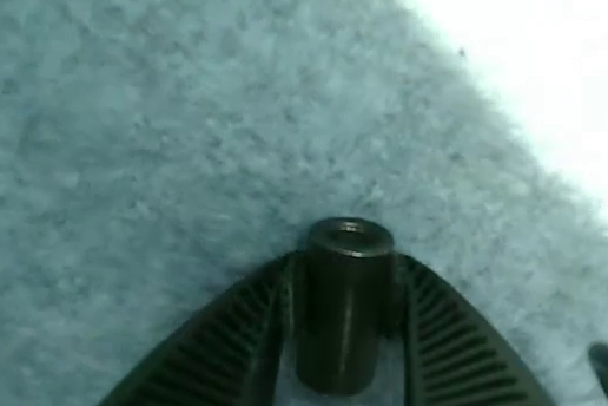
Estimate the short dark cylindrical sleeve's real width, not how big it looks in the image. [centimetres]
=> 1.7 cm.
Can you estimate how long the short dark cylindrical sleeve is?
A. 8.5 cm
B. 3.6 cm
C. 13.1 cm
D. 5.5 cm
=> B
